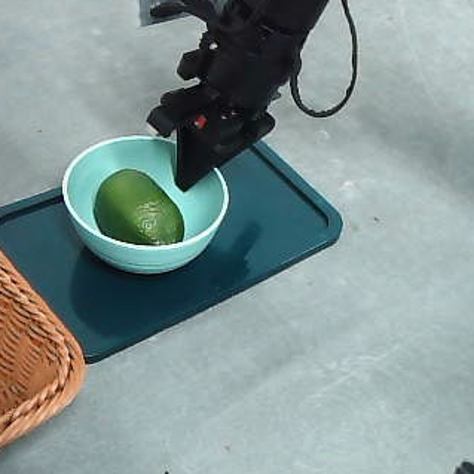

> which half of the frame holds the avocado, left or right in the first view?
left
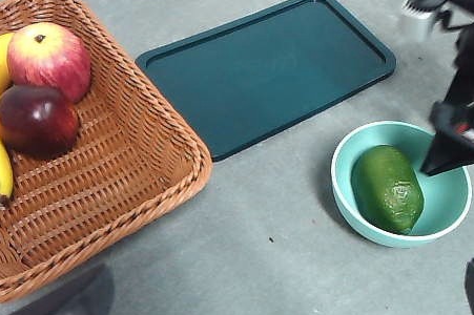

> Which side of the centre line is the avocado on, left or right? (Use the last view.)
right
